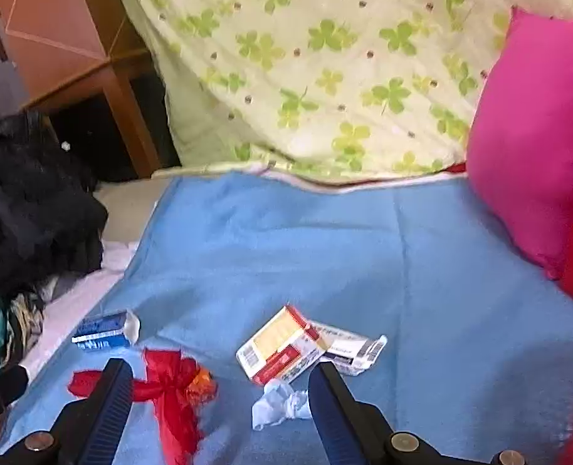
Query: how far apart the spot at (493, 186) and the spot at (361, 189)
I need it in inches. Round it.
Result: Around 12 in.
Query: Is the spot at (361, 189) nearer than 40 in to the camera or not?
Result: yes
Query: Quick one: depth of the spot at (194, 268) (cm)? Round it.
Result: Estimated at 68 cm.
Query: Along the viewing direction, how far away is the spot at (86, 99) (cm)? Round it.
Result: Depth: 101 cm.
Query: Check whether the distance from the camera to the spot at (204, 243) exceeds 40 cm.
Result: yes
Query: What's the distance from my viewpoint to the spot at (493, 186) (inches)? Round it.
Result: It's 22 in away.
